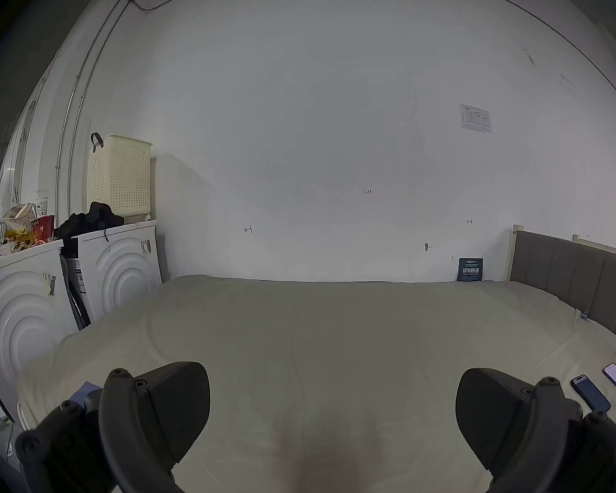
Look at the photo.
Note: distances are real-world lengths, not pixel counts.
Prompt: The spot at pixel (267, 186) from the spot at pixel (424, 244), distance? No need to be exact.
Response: 91 centimetres

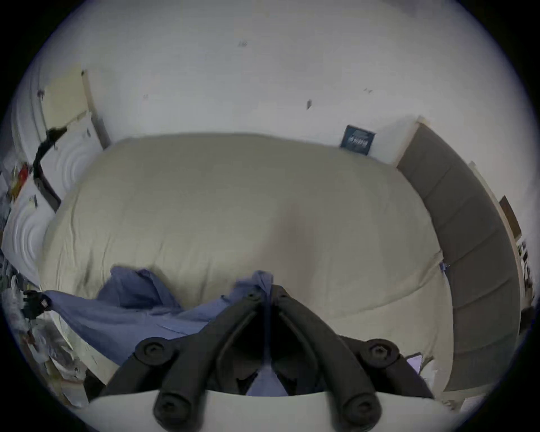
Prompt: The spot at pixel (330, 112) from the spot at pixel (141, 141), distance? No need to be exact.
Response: 119 centimetres

